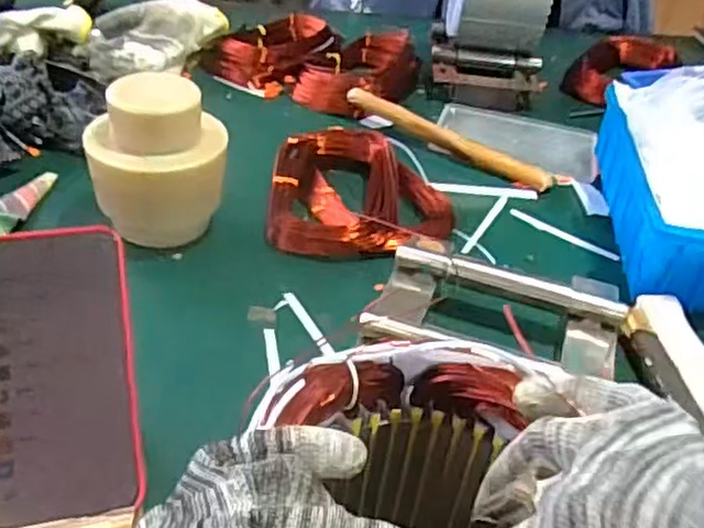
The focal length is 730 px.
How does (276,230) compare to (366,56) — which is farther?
(366,56)

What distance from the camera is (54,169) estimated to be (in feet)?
2.300

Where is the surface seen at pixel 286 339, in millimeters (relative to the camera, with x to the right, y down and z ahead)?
(-49, 56, 544)

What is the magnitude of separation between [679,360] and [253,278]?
334mm

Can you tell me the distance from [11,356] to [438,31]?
0.725m

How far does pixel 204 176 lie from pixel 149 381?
0.630ft

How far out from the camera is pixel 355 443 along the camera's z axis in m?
0.241

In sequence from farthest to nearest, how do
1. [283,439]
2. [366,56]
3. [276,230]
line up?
[366,56] > [276,230] > [283,439]

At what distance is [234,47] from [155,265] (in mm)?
411

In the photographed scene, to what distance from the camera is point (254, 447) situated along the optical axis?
0.236m

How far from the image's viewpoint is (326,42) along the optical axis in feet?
3.155

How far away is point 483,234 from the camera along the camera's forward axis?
0.675m

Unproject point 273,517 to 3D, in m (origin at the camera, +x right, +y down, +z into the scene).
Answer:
(-0.022, 0.070, 0.202)

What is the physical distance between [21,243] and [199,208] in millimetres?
203

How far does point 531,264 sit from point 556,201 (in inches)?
4.27

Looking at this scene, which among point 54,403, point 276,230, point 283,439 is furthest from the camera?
point 276,230

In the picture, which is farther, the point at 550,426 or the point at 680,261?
the point at 680,261

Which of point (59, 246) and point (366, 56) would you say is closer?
point (59, 246)

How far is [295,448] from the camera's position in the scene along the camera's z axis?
0.236 m

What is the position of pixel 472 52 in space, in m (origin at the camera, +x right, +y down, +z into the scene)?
(0.150, -0.263, 0.907)

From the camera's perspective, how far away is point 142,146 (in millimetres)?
576

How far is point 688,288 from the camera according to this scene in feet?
1.944

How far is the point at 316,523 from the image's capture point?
0.667 feet
